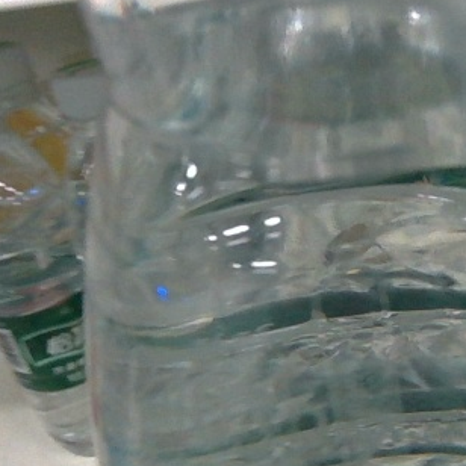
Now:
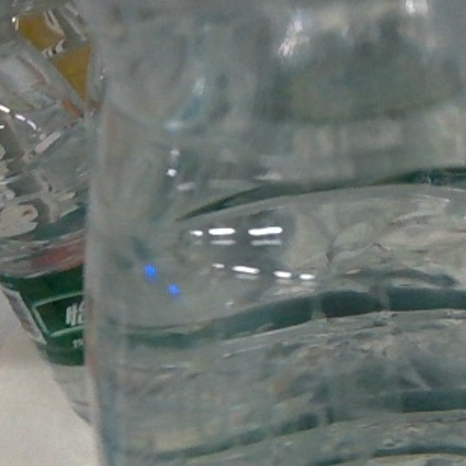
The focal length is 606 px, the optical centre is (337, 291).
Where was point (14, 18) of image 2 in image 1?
[4, 117]
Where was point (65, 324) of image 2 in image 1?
[47, 354]
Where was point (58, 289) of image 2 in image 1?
[40, 326]
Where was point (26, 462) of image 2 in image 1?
out of view
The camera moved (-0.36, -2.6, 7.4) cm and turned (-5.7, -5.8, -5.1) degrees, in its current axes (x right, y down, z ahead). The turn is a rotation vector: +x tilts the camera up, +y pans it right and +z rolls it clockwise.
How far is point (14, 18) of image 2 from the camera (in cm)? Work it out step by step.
In image 1: (4, 117)
Lens distortion: small
Without the rotation = (4, 117) rotated by (5.7, 5.8, 5.1) degrees = (89, 33)
Shift in x = 89 − 14 = 75 px
Pixels from centre = 89 − 337 = -248 px
Depth = (focal length × move right − pixels from centre × move ahead) ÷ shift = (606 × (-0.36) − (-248) × 7.4) ÷ 75 = (-218.16 − (-1835.2)) ÷ 75 = 1617.04 ÷ 75 = 21.6 cm
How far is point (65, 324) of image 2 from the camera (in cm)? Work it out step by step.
In image 1: (47, 354)
Lens distortion: small
Without the rotation = (47, 354) rotated by (5.7, 5.8, 5.1) degrees = (118, 270)
Shift in y = 270 − 324 = -54 px
Pixels from centre = 270 − 291 = -21 px
Depth = (focal length × move down − pixels from centre × move ahead) ÷ shift = (606 × (-2.6) − (-21) × 7.4) ÷ (-54) = (-1575.6 − (-155.4)) ÷ (-54) = -1420.2 ÷ (-54) = 26.3 cm
